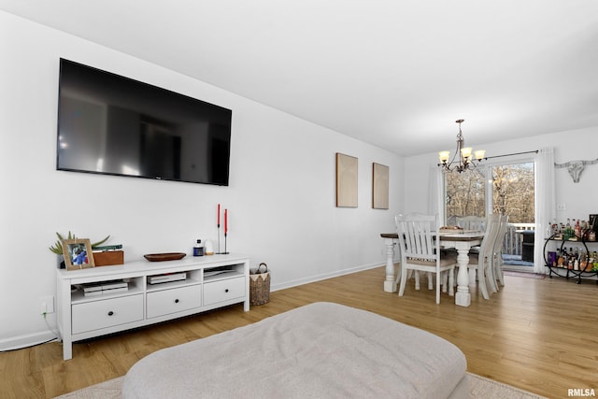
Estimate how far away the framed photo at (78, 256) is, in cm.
228.7
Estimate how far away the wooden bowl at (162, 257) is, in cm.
272.0
